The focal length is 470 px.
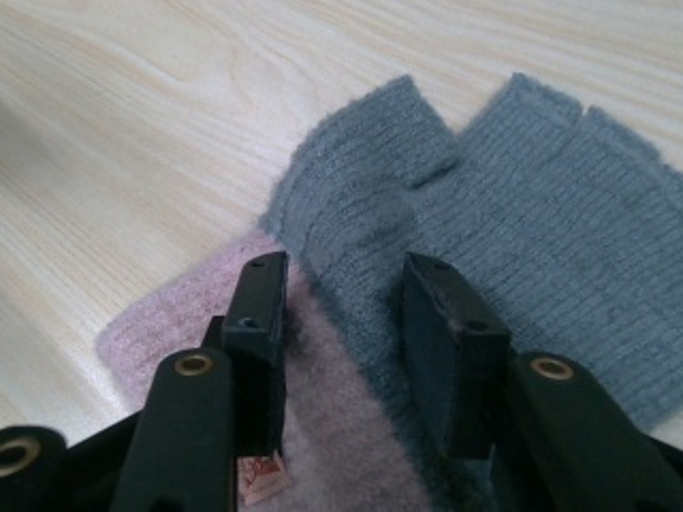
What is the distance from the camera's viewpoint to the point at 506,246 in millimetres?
117

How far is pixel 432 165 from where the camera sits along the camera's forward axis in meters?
0.129

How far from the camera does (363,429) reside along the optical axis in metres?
0.094

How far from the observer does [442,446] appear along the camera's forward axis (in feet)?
0.250

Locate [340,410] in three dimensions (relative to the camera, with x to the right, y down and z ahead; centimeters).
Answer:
(0.0, 3.2, 9.6)

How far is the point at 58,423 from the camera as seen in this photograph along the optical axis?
0.440 feet

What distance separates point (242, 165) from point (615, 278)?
0.116 metres

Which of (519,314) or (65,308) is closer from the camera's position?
(519,314)

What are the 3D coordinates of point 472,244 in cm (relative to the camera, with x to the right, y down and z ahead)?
(3.2, -0.3, 11.9)

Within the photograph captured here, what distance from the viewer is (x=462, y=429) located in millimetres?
74

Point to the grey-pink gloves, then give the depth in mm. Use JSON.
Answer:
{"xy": [511, 225], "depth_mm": 120}

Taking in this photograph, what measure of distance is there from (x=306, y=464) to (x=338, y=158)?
7.5 centimetres

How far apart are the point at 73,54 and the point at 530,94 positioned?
0.183 metres

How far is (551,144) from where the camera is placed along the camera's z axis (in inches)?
5.17

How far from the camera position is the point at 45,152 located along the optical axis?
17.2cm

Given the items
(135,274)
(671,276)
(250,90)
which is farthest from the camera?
(250,90)

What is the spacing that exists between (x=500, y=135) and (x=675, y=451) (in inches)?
3.74

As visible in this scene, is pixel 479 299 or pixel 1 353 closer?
pixel 479 299
